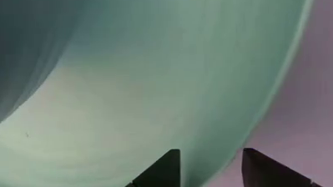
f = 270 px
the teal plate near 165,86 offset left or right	left 19mm
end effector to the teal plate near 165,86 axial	21mm
